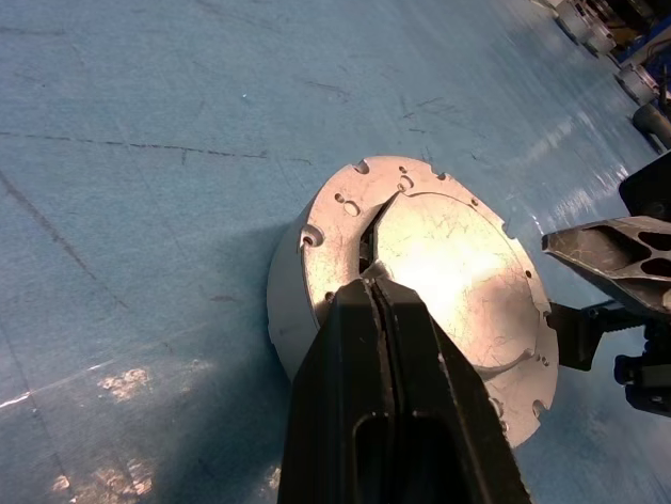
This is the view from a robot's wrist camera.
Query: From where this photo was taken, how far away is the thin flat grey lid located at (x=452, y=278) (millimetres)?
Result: 119 mm.
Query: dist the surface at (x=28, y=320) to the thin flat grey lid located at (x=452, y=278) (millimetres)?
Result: 107 mm.
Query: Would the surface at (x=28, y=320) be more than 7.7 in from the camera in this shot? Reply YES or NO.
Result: NO.
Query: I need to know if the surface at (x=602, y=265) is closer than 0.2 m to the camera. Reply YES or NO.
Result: YES.
